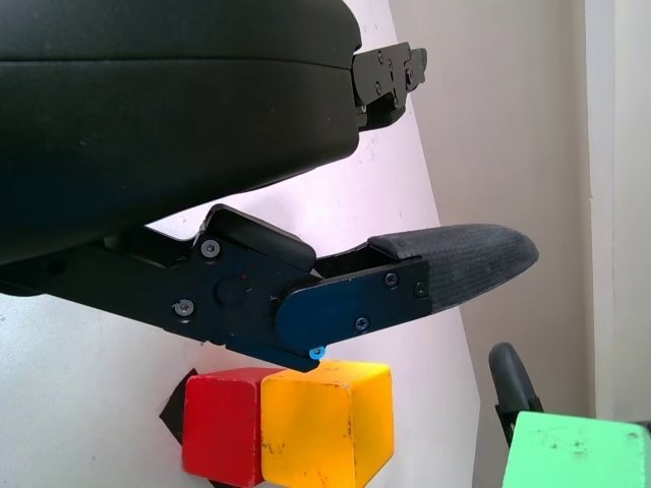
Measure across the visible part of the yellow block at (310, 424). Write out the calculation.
Physical size ≈ 6.4 cm
Edge pixels: (261, 424), (393, 424)
Apparent size = 393 - 261 = 132 px
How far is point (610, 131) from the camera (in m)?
0.467
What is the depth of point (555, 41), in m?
0.492
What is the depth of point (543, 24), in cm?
49.0
